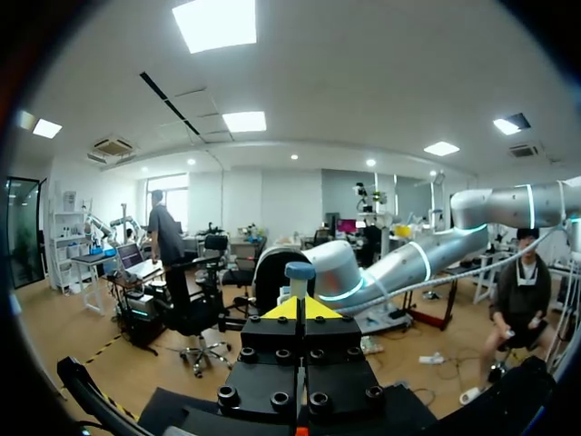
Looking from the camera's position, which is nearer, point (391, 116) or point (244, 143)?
point (391, 116)

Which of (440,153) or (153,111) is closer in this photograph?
(153,111)

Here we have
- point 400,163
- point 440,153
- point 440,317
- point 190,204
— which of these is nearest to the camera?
point 440,317

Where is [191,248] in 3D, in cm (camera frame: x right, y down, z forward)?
(-262.3, 51.0, 411.8)

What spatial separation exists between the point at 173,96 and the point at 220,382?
283.0cm

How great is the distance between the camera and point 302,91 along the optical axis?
1.799m

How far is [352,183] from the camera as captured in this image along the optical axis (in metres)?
5.249

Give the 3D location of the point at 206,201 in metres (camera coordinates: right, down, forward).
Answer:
(-2.406, -0.674, 4.544)

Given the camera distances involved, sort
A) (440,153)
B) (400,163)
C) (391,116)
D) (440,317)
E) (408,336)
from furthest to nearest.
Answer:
(400,163), (440,153), (391,116), (440,317), (408,336)

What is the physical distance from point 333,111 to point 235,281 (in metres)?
2.485

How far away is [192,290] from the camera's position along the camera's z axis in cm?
267.1

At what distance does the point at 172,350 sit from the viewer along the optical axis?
1.247 metres

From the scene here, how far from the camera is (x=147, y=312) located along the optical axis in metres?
1.506

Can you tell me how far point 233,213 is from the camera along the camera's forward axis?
465.5 cm

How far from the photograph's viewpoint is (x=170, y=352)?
1195 millimetres

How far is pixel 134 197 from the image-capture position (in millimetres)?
4122

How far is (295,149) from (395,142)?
6.388 ft

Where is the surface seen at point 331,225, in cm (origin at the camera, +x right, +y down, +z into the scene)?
(82.8, -4.0, 494.9)

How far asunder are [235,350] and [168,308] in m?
0.791

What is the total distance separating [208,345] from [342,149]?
3753mm

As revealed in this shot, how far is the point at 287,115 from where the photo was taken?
2.398 metres

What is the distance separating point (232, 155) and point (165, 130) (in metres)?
1.658

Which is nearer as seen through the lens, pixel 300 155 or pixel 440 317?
pixel 440 317
